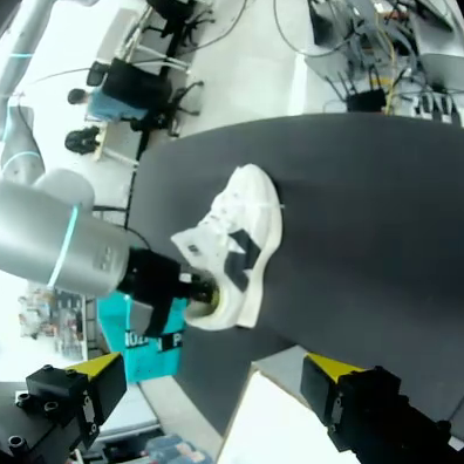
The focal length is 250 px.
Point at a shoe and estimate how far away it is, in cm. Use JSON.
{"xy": [233, 243], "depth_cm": 38.0}
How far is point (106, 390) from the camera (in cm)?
8.1
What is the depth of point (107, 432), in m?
2.256
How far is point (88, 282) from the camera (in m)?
0.247
